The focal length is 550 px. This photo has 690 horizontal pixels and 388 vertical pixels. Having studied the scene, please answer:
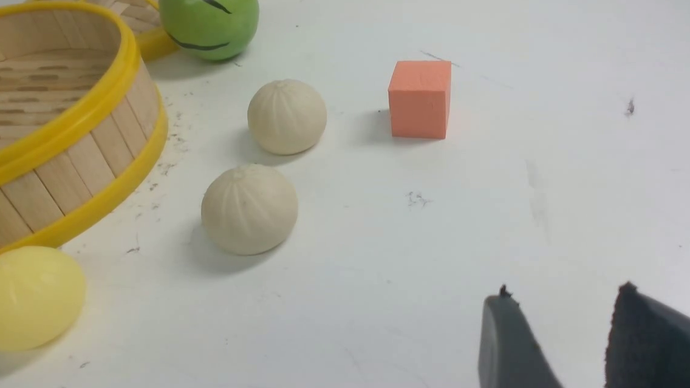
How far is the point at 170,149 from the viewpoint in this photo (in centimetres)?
37.4

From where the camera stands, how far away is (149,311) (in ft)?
0.91

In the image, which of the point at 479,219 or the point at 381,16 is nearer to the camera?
the point at 479,219

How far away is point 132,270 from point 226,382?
9.4 cm

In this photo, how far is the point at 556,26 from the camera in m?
0.42

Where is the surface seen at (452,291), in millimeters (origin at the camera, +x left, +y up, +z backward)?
(-51, -46, -260)

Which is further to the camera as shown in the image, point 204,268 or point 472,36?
point 472,36

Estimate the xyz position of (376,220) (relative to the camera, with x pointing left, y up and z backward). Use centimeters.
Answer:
(-1.8, -1.4, -30.2)

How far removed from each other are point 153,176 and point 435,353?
215 mm

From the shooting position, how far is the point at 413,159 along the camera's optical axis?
0.33 meters

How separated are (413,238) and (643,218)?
11.5 cm

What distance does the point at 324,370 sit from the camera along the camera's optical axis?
0.785 feet

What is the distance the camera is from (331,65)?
42.7 cm

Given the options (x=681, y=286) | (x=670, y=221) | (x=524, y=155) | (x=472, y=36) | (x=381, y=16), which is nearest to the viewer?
(x=681, y=286)

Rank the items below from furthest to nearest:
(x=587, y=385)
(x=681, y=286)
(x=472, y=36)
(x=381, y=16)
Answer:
1. (x=381, y=16)
2. (x=472, y=36)
3. (x=681, y=286)
4. (x=587, y=385)

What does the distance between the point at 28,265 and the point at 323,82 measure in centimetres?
23.2

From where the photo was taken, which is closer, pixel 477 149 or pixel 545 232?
pixel 545 232

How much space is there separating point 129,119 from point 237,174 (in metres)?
0.10

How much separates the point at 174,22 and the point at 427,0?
21.5 cm

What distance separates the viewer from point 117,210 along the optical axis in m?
0.34

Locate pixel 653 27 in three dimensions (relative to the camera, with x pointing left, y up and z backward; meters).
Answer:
(-0.226, 0.122, -0.407)

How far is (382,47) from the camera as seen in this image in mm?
438

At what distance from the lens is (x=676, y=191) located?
0.29 m
